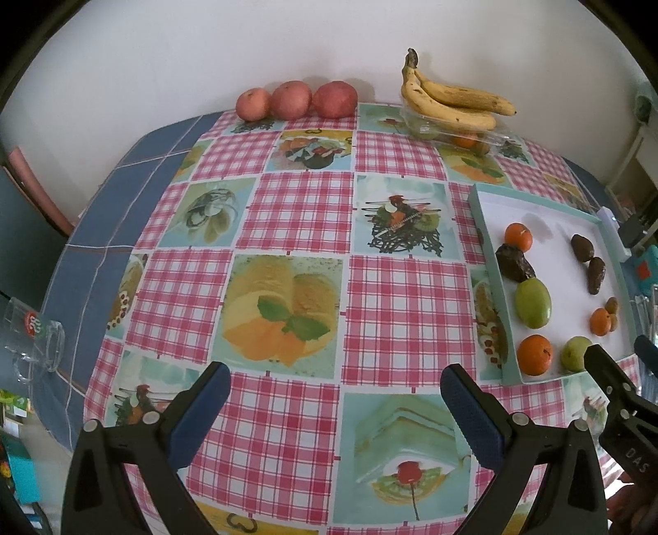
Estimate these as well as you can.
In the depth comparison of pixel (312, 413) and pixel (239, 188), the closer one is pixel (312, 413).
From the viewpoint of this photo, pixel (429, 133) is 32 cm away.
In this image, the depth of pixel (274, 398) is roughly 19 cm.
